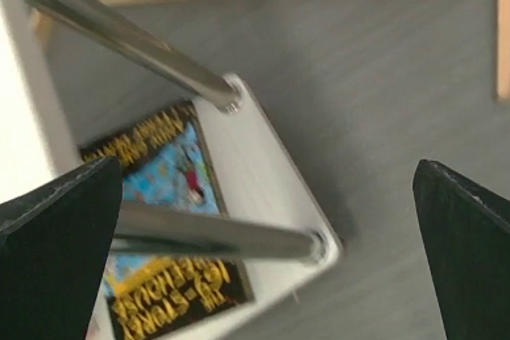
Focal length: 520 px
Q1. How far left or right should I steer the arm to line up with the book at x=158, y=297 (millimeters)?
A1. It's 95 millimeters left.

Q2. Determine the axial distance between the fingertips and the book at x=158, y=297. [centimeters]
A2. Still 7.3 centimeters.

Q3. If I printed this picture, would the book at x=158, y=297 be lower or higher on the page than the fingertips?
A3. The book at x=158, y=297 is lower in the picture.

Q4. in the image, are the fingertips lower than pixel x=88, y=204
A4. No.

